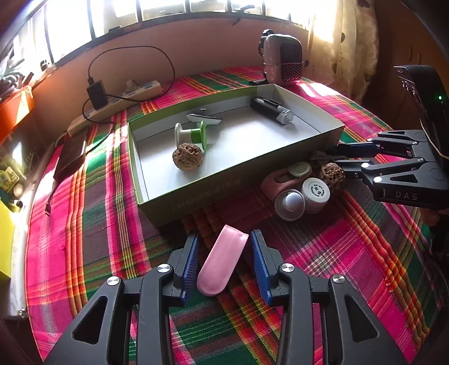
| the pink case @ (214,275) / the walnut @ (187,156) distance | 10.7cm |
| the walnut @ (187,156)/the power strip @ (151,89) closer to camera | the walnut |
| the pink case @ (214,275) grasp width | 1.7cm |
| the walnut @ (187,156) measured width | 3.0cm |
